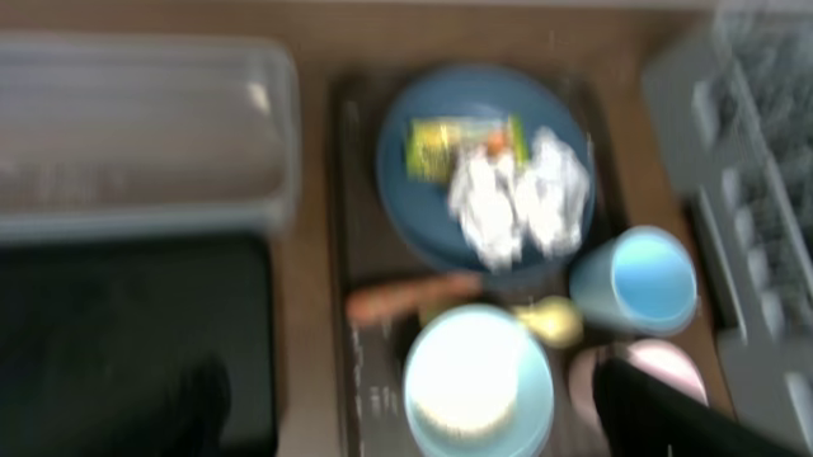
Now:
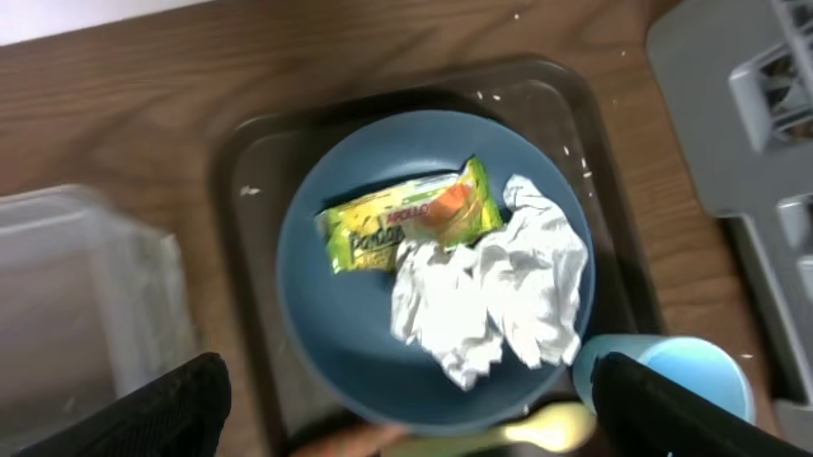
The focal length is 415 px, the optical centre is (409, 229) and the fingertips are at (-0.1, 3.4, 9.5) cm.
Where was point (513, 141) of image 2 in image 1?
[545, 101]
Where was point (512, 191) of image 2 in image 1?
[538, 140]
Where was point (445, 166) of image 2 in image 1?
[493, 114]
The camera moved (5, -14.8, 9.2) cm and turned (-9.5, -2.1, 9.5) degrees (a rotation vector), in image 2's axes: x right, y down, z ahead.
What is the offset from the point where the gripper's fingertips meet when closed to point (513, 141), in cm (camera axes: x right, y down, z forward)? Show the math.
Same point in image 1: (545, 101)
Lens distortion: small
Corrected for the turn = (545, 101) rotated by (9.5, 2.1, -9.5) degrees = (542, -6)
Disparity in y = -6 - 141 = -147 px
Pixels from centre = -6 - 229 = -235 px
Depth = (focal length * move down - pixels from centre * move ahead) / disparity = (415 * (-14.8) - (-235) * 9.2) / (-147) = (-6142 - (-2162)) / (-147) = -3980 / (-147) = 27.1 cm
Right of the camera = (x - centre x) * depth / focal length = (513 - 409) * 27.1 / 415 = 6.8 cm
Down from the camera = (y - centre y) * depth / focal length = (141 - 229) * 27.1 / 415 = -5.7 cm
Offset = (right, down, depth) - fingertips = (6.8, -5.7, 27.1) - (-0.1, 3.4, 9.5) = (6.9, -9.1, 17.6) cm
If I closed now, would that point be between the fingertips? no
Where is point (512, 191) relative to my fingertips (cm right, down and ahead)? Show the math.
Same point in image 1: (538, 140)
Lens distortion: small
Corrected for the turn = (538, 140) rotated by (9.5, 2.1, -9.5) degrees = (539, 40)
Disparity in y = 40 - 191 = -151 px
Pixels from centre = 40 - 229 = -189 px
Depth = (focal length * move down - pixels from centre * move ahead) / disparity = (415 * (-14.8) - (-189) * 9.2) / (-151) = (-6142 - (-1738.8)) / (-151) = -4403.2 / (-151) = 29.2 cm
Right of the camera = (x - centre x) * depth / focal length = (512 - 409) * 29.2 / 415 = 7.2 cm
Down from the camera = (y - centre y) * depth / focal length = (191 - 229) * 29.2 / 415 = -2.7 cm
Offset = (right, down, depth) - fingertips = (7.2, -2.7, 29.2) - (-0.1, 3.4, 9.5) = (7.3, -6.1, 19.7) cm
If I closed now, would that point be between the fingertips? no
